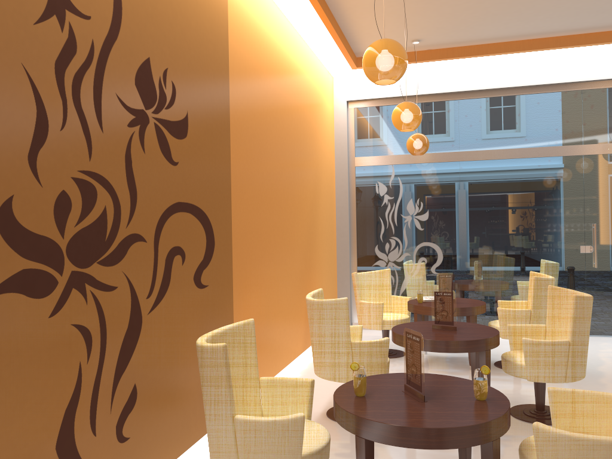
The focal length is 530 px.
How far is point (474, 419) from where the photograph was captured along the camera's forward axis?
235 centimetres

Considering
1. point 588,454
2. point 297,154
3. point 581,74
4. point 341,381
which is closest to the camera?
point 588,454

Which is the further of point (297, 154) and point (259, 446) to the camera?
point (297, 154)

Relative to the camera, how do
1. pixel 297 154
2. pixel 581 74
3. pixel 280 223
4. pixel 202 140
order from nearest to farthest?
pixel 202 140
pixel 280 223
pixel 297 154
pixel 581 74

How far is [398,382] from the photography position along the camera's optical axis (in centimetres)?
294

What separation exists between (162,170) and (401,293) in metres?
5.42

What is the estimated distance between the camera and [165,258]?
10.7 feet

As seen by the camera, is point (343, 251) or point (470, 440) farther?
point (343, 251)

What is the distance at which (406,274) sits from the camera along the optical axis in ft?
26.1

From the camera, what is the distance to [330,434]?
3.98 metres

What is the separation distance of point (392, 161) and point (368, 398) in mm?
5729

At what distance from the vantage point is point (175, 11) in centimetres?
344

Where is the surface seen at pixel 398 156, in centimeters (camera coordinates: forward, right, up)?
(796, 140, 109)

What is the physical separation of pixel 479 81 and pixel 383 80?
14.9 ft

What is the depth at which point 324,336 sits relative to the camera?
13.6ft

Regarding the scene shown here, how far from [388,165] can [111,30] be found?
570 cm

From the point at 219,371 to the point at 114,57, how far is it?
1.72 meters

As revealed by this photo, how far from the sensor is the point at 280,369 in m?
5.40

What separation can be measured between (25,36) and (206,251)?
1924mm

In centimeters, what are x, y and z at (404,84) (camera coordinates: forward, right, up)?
(785, 147, 215)

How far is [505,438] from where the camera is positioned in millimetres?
3837

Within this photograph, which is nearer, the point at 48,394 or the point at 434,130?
the point at 48,394

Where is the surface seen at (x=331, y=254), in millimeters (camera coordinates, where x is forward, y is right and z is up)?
(7822, 384, -375)
